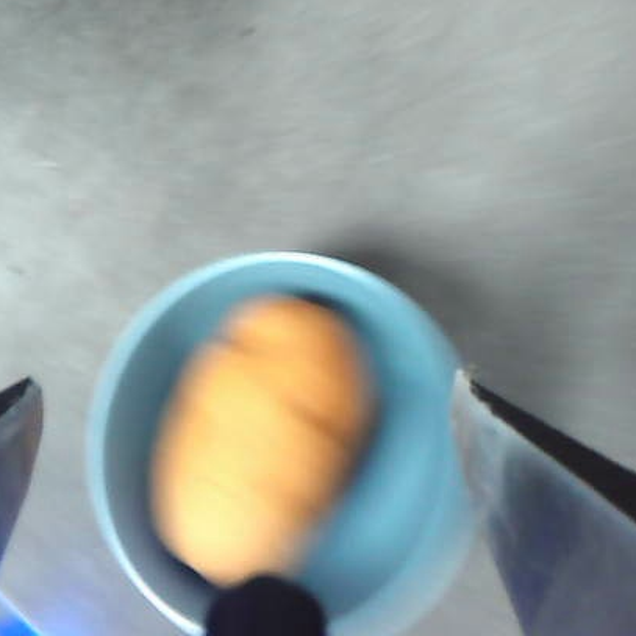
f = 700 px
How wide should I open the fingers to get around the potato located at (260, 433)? around 0.069 m
